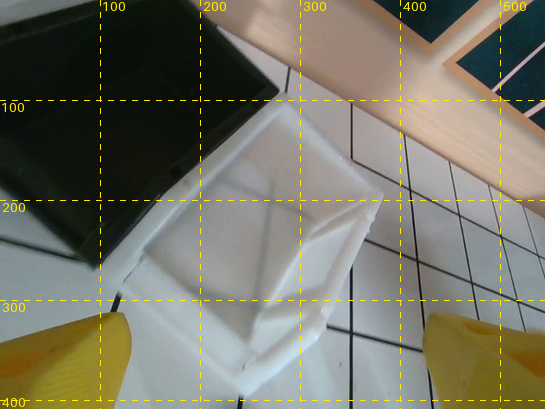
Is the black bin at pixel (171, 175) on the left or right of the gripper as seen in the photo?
To center on the black bin at pixel (171, 175), the arm must translate left.

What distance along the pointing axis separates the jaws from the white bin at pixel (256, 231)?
Along the gripper's pointing direction, the white bin at pixel (256, 231) lies ahead of the fingertips by 18.6 cm.

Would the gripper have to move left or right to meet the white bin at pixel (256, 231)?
To reach the white bin at pixel (256, 231), the hand has to go left.

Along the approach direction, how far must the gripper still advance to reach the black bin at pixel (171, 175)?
Along the gripper's pointing direction, the black bin at pixel (171, 175) lies ahead of the fingertips by 11.0 cm.

